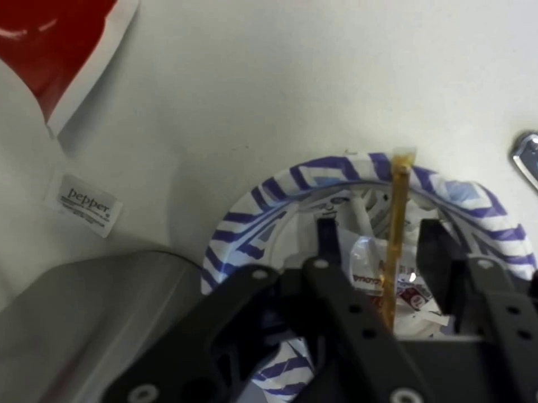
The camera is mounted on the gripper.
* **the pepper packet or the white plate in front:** The white plate.
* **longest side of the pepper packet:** 3.7 cm.
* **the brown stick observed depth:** 15.8 cm.
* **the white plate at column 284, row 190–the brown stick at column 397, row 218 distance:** 4.5 cm.
